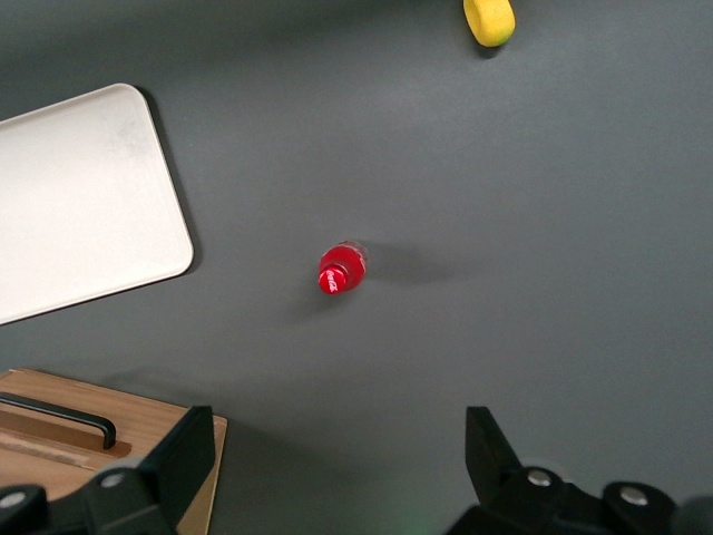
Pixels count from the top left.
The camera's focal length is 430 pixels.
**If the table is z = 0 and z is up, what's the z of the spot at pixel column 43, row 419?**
Roughly 4.3in

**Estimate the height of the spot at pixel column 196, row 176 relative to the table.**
Roughly 0.0in

